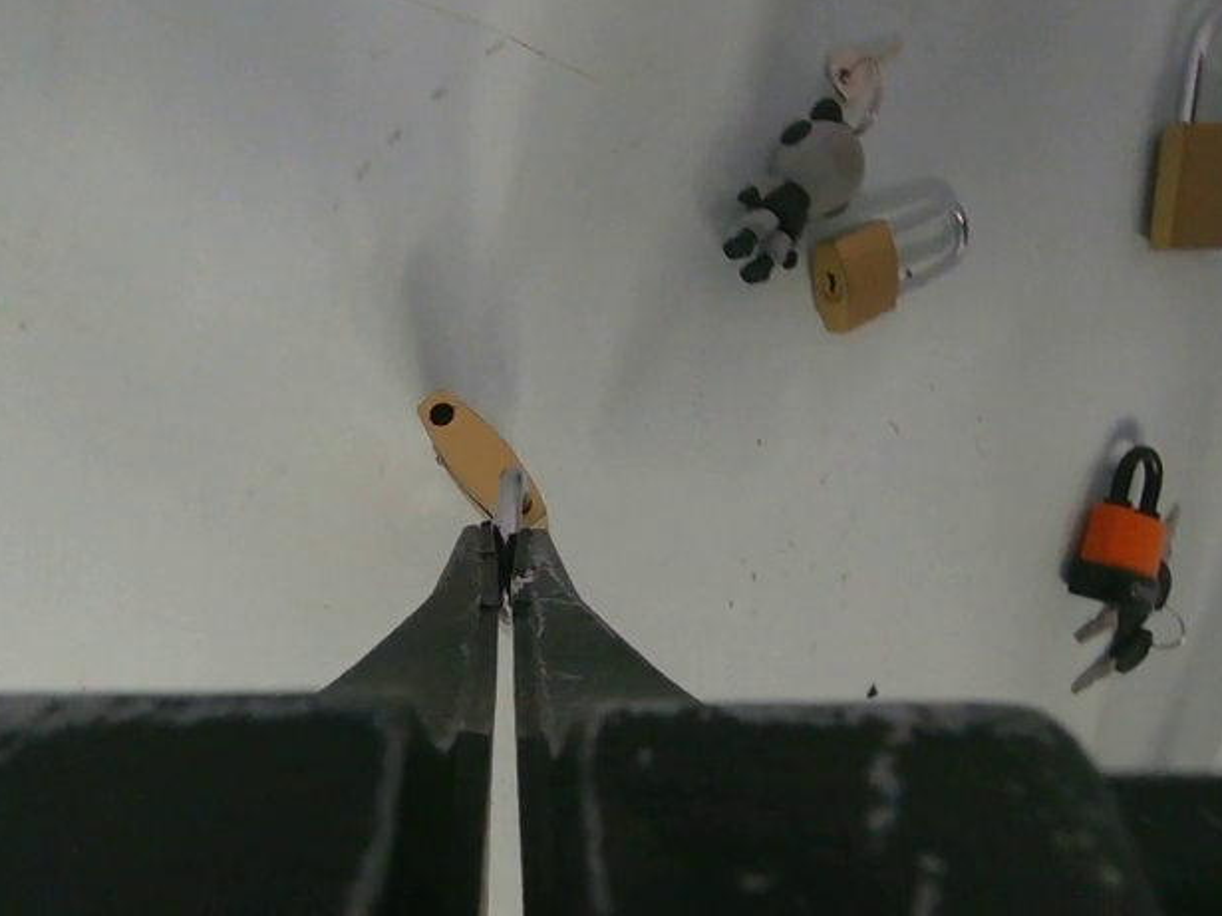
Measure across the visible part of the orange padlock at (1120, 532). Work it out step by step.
True size ≈ 6.4 cm
Edge pixels: (1115, 600), (1126, 453)
Size in pixels = √((1126 − 1115)² + (600 − 453)²) = 147 px
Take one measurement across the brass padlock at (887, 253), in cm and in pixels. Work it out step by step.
True size ≈ 2.5 cm
Edge pixels: (874, 221), (903, 291)
Size in pixels = √((903 − 874)² + (291 − 221)²) = 76 px
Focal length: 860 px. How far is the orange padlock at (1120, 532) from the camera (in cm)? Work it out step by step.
Depth = focal length × true size / size in pixels = 860 × 6.4 / 147 = 37.4 cm
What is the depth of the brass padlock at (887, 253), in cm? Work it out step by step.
Depth = focal length × true size / size in pixels = 860 × 2.5 / 76 = 28.3 cm
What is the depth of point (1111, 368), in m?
0.366
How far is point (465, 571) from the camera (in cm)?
11.8
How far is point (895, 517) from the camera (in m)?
0.313
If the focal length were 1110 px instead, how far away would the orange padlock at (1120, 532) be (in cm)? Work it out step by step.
Depth = focal length × true size / size in pixels = 1110 × 6.4 / 147 = 48.3 cm
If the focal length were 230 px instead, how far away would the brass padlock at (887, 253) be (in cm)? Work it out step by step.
Depth = focal length × true size / size in pixels = 230 × 2.5 / 76 = 7.6 cm
